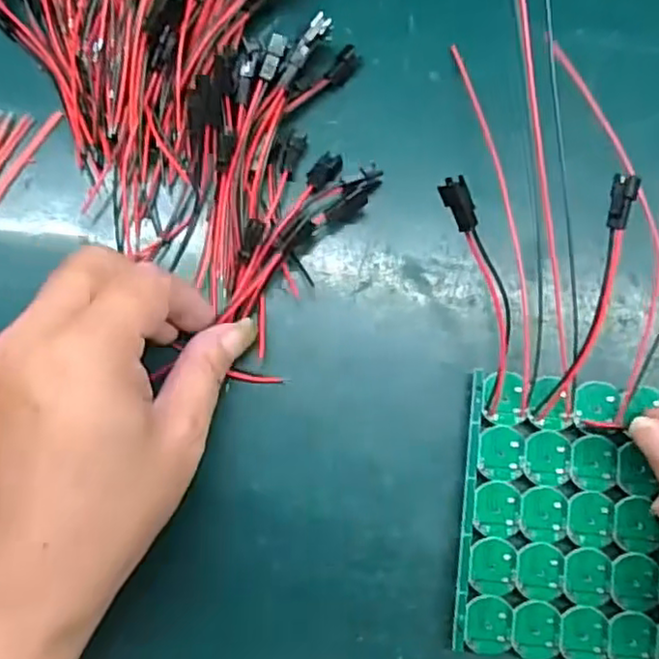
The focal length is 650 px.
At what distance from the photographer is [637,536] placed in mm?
257

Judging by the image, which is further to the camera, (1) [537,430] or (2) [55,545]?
(1) [537,430]

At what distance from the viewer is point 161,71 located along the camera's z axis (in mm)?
277

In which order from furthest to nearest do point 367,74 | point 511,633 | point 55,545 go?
point 367,74 → point 511,633 → point 55,545

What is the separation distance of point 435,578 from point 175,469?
0.118 m

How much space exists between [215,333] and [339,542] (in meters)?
0.099

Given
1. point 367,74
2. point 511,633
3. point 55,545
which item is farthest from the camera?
point 367,74

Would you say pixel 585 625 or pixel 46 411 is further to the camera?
pixel 585 625

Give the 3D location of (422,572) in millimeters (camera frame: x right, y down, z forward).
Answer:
(38, 99, 266)

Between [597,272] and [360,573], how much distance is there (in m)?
0.160

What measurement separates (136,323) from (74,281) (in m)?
0.029

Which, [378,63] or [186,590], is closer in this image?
[186,590]

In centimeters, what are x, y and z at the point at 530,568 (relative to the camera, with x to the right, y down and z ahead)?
(7.9, 9.4, 25.6)

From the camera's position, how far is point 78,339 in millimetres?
201

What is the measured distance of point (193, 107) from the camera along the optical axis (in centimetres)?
27.7

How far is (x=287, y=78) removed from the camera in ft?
0.897

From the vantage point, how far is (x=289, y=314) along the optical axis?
0.281m

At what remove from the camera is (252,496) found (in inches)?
10.67

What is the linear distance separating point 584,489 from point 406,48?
0.205 meters

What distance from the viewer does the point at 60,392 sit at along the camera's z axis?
0.198 meters

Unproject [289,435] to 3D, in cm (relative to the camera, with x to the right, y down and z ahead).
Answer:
(-1.7, 4.5, 27.6)

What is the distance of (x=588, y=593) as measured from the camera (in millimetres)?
255
